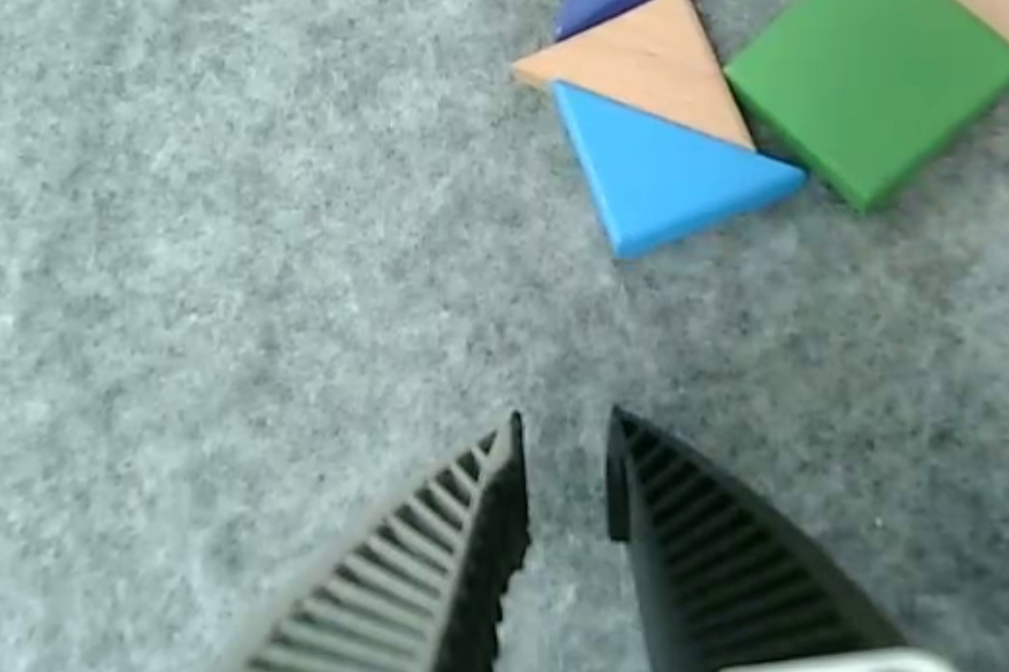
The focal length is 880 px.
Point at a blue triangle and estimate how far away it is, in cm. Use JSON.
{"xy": [663, 180], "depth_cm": 14.8}
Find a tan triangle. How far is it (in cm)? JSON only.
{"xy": [646, 58], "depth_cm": 15.6}
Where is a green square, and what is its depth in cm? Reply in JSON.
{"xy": [874, 68], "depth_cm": 14.5}
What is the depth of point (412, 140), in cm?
16.7
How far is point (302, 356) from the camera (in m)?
0.161
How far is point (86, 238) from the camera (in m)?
0.174
